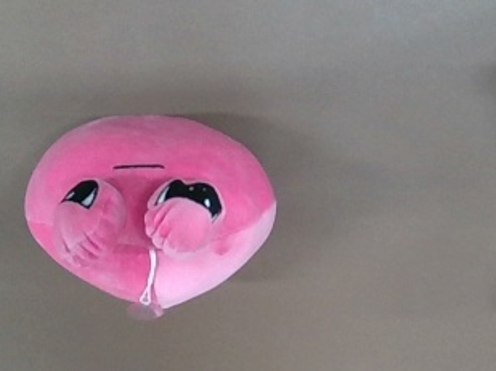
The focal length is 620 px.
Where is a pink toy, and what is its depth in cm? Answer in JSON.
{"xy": [150, 204], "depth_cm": 39.4}
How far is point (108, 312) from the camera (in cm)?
59.6
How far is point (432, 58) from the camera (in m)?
0.531
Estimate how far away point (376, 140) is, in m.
0.550
